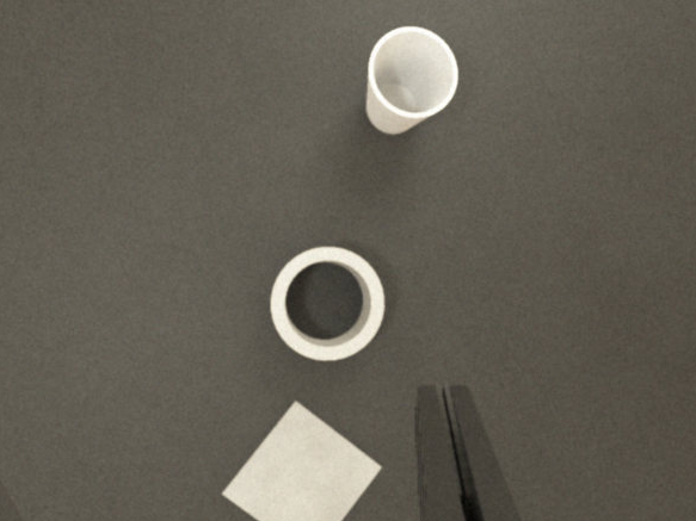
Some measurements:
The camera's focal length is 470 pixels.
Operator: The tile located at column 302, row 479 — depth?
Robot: 44.9 cm
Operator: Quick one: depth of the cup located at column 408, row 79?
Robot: 45.9 cm
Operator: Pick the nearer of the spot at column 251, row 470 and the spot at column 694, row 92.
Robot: the spot at column 251, row 470
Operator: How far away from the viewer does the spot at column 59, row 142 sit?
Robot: 43.6 cm
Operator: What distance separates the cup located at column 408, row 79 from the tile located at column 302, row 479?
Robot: 39.9 cm
